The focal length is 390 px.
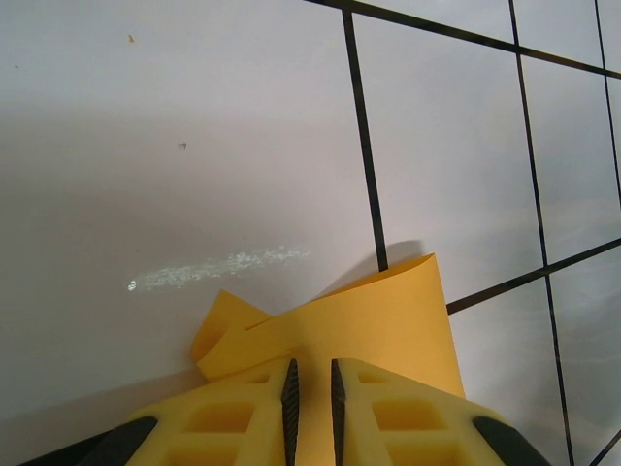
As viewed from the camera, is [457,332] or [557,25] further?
[557,25]

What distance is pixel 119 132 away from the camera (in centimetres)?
7.8

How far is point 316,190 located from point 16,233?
0.219 feet

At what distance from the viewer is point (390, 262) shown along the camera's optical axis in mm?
118

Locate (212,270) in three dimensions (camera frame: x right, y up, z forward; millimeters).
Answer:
(-22, -8, 87)

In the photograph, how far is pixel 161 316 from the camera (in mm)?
81

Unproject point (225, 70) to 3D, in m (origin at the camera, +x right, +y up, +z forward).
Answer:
(-0.020, 0.040, 0.092)

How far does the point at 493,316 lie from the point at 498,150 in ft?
0.219

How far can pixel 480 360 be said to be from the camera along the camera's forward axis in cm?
14.1

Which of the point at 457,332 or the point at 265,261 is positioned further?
the point at 457,332

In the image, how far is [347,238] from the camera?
11.0cm

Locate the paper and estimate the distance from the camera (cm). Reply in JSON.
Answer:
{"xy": [388, 321], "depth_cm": 11.2}

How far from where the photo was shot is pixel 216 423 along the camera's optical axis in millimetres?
72

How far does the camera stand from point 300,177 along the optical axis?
0.335 ft

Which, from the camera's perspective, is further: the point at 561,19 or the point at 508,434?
the point at 561,19

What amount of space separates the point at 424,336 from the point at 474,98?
0.094 metres

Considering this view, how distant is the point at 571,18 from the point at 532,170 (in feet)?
0.334

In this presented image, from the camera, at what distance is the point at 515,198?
161mm
